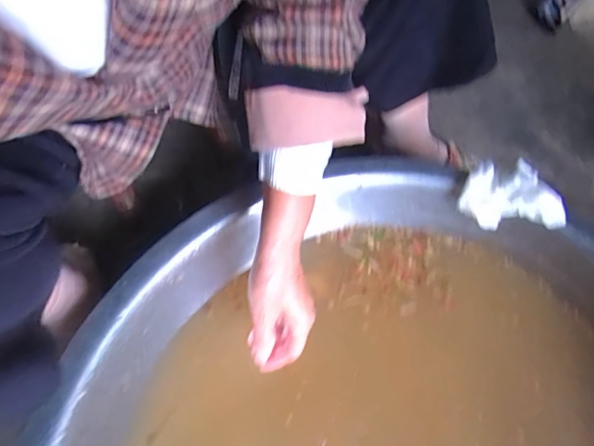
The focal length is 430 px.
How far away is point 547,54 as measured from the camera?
905mm

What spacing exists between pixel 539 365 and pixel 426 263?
0.168m

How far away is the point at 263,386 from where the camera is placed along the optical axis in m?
0.473

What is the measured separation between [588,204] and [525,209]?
351mm

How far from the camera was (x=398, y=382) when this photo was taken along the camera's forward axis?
1.542 feet

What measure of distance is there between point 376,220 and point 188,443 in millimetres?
332

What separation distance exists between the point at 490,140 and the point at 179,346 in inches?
24.45

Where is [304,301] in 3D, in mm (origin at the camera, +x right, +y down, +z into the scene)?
(8, 74, 408)

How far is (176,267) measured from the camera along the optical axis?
1.491ft

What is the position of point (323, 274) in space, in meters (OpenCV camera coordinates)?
(0.034, 0.064, 0.530)

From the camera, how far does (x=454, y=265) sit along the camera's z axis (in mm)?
532

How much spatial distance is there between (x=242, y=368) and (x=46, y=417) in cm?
18.4

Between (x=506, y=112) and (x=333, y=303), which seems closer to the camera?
(x=333, y=303)

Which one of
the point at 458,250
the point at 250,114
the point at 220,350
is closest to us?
the point at 250,114

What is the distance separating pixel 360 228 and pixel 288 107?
257mm

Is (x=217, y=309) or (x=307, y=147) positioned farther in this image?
(x=217, y=309)

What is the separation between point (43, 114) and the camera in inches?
8.12

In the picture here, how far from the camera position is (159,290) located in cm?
45.1

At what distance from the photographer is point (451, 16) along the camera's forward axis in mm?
428

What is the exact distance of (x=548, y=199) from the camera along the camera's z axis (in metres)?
0.452

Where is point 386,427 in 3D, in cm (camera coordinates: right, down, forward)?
(9.5, 21.5, 44.5)

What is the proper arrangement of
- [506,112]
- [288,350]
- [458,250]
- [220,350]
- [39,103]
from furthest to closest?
[506,112], [458,250], [220,350], [288,350], [39,103]

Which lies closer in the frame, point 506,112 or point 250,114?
point 250,114
